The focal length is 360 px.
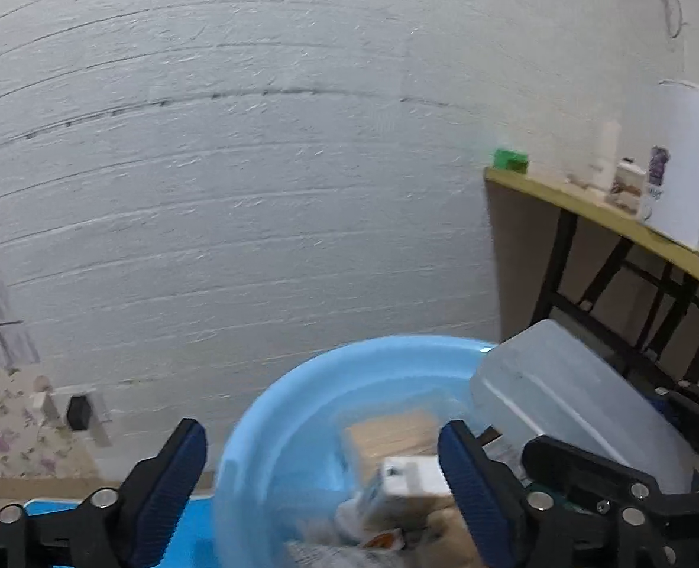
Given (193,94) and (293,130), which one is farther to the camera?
(293,130)

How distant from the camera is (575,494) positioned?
0.087m

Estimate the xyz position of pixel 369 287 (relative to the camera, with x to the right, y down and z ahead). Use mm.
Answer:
(38, 6, 680)

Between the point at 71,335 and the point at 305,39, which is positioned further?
the point at 71,335

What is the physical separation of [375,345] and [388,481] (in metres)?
0.119

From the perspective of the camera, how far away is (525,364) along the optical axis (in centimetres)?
12.5

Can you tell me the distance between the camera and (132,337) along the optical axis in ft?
1.793

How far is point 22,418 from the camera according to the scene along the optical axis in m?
0.501

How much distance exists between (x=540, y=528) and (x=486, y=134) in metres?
0.703

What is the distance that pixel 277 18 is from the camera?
0.427 m

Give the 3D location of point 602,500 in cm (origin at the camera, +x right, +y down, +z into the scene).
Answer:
(8.1, 6.3, 7.7)

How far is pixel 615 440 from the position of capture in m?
0.098

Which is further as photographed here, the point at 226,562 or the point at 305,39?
the point at 305,39

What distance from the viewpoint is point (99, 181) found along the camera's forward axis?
43.1 cm

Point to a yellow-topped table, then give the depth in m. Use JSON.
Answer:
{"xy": [615, 222], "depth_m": 0.406}

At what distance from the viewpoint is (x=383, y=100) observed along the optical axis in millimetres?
541

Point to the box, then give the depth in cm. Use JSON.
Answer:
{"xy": [573, 400], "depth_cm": 11.2}

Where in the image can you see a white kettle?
(698, 169)

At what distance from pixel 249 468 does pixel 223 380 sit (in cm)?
53.3

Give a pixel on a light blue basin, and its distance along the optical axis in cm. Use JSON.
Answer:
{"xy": [272, 406], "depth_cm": 19.8}

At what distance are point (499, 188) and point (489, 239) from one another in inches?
4.46

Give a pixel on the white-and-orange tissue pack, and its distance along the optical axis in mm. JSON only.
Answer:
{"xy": [405, 486], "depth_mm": 150}
